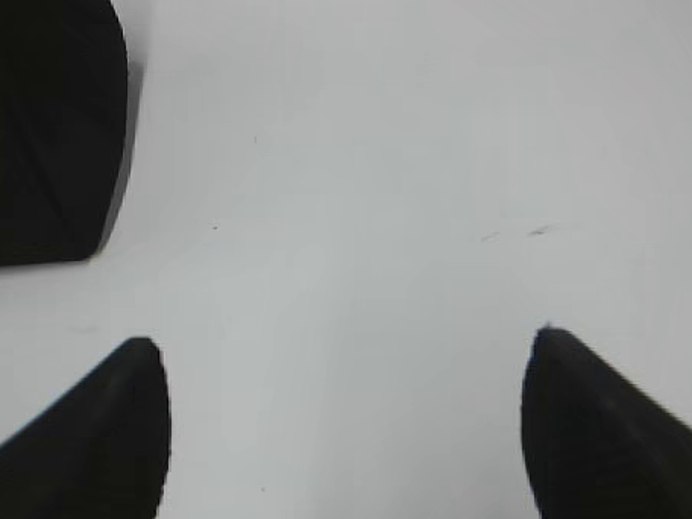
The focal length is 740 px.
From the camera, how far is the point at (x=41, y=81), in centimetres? 31.2 cm
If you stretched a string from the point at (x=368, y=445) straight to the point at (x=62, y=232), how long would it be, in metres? 0.175 m
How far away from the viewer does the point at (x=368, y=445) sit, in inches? 12.2 in
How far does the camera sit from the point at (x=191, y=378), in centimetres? 33.2 cm
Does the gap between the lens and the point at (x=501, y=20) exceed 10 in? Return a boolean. true
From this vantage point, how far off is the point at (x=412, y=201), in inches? 14.8 in
